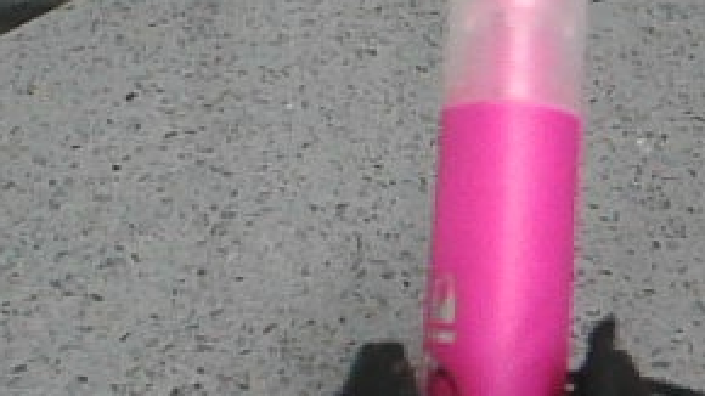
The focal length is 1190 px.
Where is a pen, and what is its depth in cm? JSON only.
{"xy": [502, 266], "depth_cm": 11.2}
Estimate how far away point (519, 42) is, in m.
0.120
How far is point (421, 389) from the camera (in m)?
0.108
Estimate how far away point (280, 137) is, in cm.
31.5
